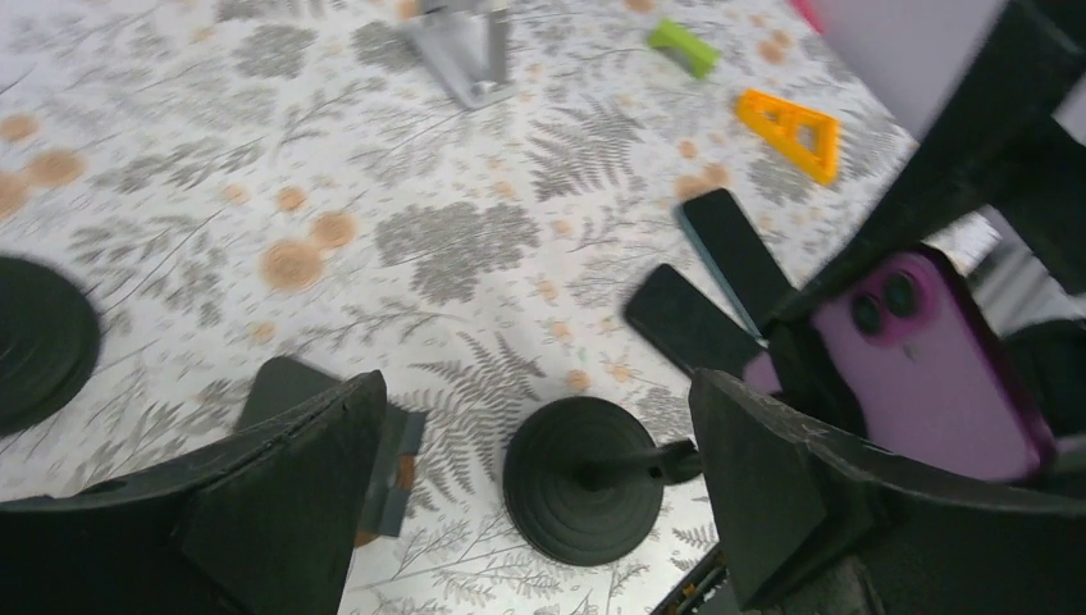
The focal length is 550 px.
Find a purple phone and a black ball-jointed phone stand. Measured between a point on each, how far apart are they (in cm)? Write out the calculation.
Purple phone: pixel (952, 415), depth ≈ 16.3 cm
Black ball-jointed phone stand: pixel (589, 470), depth ≈ 37.2 cm
Difference across the image ≈ 11.9 cm
Depth difference = 37.2 - 16.3 = 20.9 cm
Total distance = √(difference across the image² + depth difference²) = √(11.9² + 20.9²) = 24.1 cm
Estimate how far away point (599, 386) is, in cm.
42.3
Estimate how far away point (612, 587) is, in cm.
36.8
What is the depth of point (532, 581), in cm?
35.3
